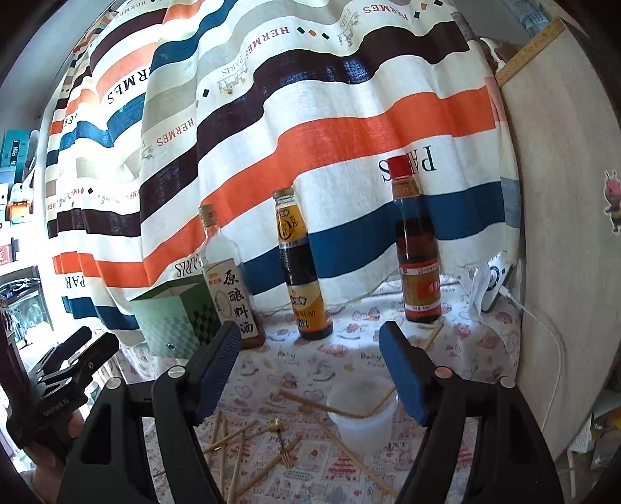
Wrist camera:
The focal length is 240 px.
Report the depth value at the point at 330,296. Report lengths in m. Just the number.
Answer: 0.332
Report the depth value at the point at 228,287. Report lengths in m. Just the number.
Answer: 0.370
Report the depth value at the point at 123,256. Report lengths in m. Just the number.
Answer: 0.464
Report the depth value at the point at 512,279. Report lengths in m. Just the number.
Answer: 0.268
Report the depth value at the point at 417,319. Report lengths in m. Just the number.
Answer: 0.341
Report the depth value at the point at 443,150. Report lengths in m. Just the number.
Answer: 0.250
